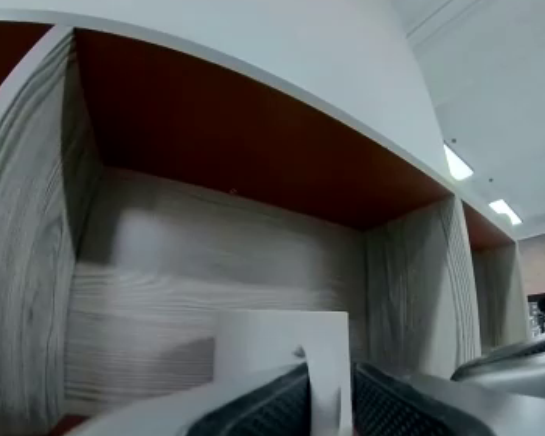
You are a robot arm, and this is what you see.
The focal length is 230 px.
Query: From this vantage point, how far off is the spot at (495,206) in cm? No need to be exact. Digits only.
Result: 218
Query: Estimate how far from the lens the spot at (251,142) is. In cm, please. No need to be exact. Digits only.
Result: 16
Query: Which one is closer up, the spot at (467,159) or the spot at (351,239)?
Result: spot at (351,239)
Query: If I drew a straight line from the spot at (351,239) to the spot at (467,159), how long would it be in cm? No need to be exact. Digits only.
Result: 285
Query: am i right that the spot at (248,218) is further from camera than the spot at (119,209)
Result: Yes
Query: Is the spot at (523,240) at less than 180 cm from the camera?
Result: No
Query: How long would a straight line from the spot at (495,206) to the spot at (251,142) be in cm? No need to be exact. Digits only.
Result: 348
